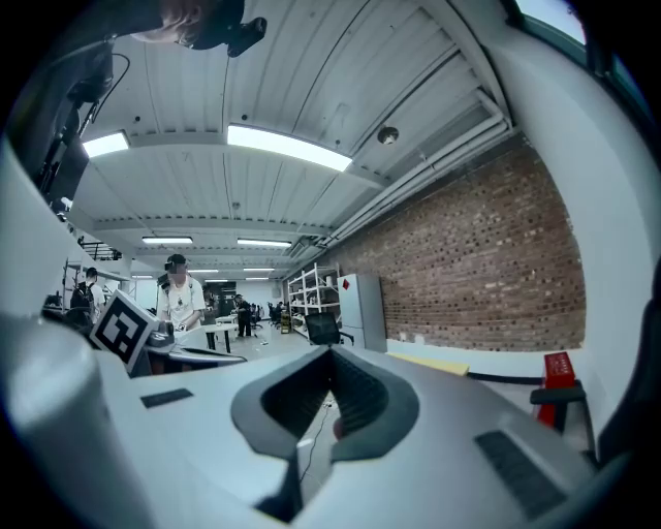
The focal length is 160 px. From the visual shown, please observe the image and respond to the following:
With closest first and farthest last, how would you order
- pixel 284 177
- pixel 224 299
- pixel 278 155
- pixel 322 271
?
pixel 278 155 < pixel 284 177 < pixel 322 271 < pixel 224 299

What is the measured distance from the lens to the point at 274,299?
5.477 meters

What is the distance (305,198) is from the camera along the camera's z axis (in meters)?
2.473

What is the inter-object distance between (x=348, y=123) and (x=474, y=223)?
1714 millimetres

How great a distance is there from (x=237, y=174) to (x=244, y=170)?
0.390 ft

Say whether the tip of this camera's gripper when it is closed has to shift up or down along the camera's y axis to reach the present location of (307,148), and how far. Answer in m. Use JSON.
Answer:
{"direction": "up", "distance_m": 1.120}

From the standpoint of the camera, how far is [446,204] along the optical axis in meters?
1.618

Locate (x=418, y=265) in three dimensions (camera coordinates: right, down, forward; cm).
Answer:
(116.9, -4.4, 200.3)

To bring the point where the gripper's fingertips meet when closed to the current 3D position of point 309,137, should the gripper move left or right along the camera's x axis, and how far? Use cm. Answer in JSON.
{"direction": "left", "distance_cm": 25.6}

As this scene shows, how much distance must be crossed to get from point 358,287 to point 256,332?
15.315 feet

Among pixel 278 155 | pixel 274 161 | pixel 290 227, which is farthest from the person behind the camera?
pixel 290 227

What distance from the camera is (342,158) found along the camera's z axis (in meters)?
1.343

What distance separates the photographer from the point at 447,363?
0.700 metres

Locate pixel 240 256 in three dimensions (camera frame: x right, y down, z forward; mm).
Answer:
(-2930, -357, 4444)

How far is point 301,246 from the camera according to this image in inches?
158.33

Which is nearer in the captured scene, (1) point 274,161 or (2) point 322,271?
(1) point 274,161

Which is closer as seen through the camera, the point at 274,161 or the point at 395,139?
the point at 395,139

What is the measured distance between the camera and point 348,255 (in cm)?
340.5

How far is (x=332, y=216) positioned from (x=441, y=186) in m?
2.080

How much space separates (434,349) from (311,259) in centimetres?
395.8

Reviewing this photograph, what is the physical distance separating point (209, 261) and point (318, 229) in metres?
3.946

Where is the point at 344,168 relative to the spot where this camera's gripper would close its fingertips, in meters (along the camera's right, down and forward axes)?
(0.117, -1.099, 1.376)

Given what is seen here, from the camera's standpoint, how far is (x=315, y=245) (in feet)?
12.467

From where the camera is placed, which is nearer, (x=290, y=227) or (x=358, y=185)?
(x=358, y=185)

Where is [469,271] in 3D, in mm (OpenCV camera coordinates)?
(1513, 33, 1427)

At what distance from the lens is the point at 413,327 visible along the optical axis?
2038 millimetres

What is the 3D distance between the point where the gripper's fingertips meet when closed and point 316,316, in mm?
2183
